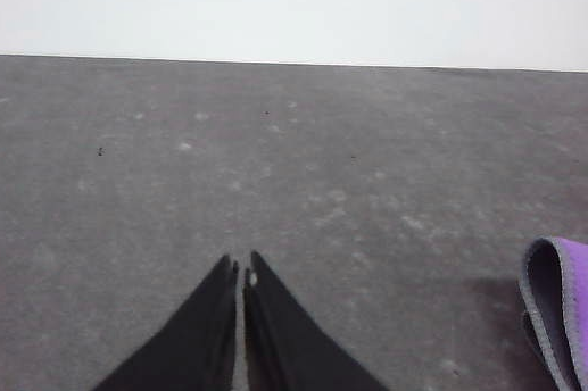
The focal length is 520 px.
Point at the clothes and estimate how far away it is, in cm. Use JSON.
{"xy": [556, 312], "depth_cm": 28.2}
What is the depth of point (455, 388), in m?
0.27
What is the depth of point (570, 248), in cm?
28.9
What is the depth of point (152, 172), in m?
0.45
